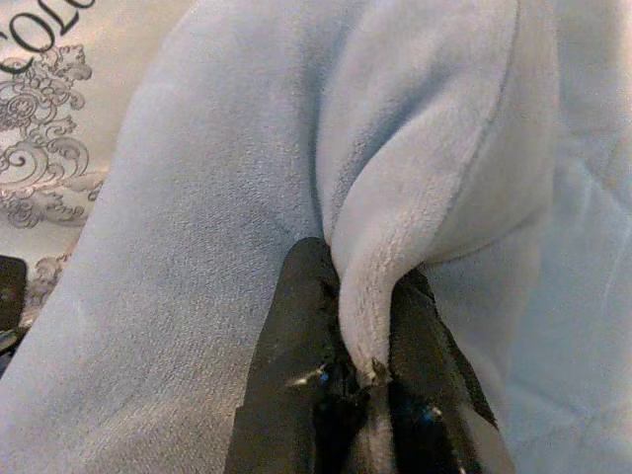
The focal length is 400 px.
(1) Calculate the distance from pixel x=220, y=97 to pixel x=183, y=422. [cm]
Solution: 8.3 cm
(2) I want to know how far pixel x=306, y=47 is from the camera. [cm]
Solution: 11.0 cm
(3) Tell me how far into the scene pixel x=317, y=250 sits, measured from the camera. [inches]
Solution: 3.2 in
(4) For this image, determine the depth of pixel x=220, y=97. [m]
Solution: 0.114 m
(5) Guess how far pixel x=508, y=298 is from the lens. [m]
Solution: 0.111 m
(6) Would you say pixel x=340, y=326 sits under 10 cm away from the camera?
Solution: yes
